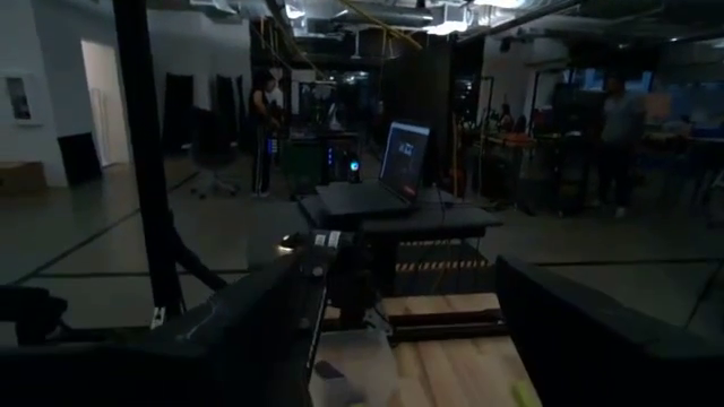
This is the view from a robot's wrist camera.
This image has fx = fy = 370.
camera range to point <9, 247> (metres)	3.1
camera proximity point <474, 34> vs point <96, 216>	point <96, 216>
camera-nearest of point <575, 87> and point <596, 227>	point <596, 227>
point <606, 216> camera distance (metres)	4.4
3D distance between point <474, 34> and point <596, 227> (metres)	2.9
